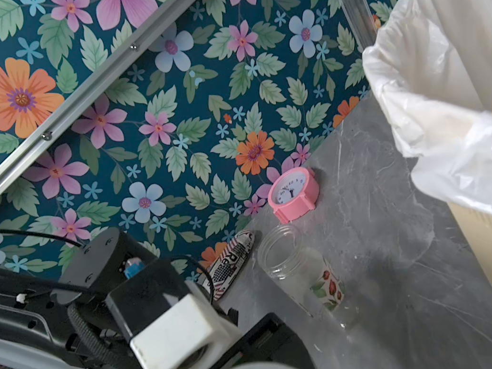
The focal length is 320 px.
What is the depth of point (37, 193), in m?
0.596
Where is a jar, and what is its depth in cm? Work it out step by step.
Pixel: (296, 266)
Edge pixels: (290, 297), (327, 261)
Size in the image = √((327 - 290)² + (297 - 261)²) = 52 px
Actual size ≈ 6.0 cm
Distance = focal length · actual size / size in the image = 320 · 6.0 / 52 = 36.9 cm
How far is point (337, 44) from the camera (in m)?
0.778
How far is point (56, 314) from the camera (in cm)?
27.7
